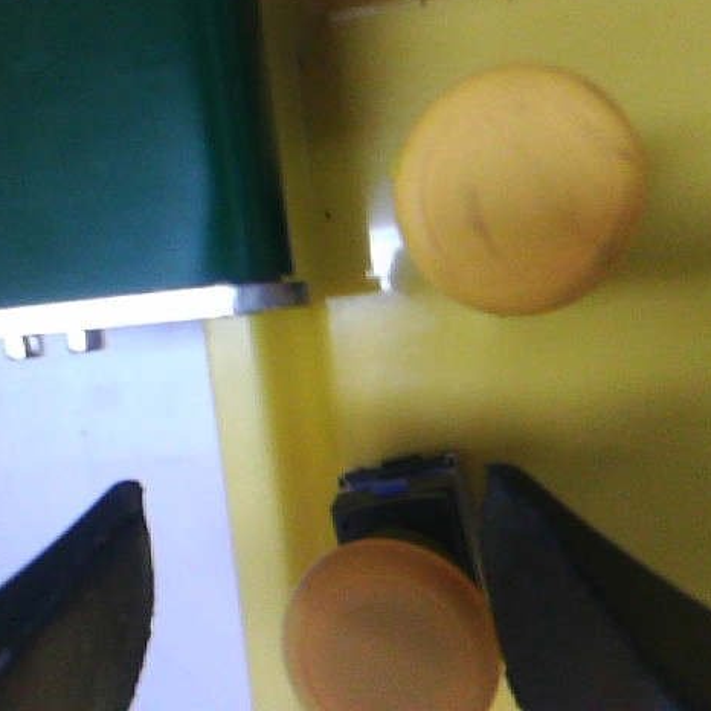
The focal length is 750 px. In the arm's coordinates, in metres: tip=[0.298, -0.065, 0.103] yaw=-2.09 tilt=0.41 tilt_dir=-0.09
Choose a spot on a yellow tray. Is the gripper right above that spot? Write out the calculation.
Yellow tray: pixel (646, 398)
Where the gripper would land: (383, 446)
Gap right in the picture ≈ 0.067 m
Gap up in the picture ≈ 0.013 m
Picture right, in the arm's axes = (cos(yaw), sin(yaw)) = (cos(-2.09), sin(-2.09)) = (-0.496, -0.868)
Picture up, in the arm's axes = (-sin(yaw), cos(yaw)) = (0.868, -0.496)
Move = gap right × picture right + gap up × picture up = 0.067 × (-0.496, -0.868) + 0.013 × (0.868, -0.496) = (-0.022, -0.065) m
New position = tip + move = (0.298, -0.065) + (-0.022, -0.065) = (0.276, -0.130) m
Length of the move = √((-0.022)² + (-0.065)²) = 0.069 m
Lined up (within 0.02 m)? 0.069 ≥ 0.02, so no
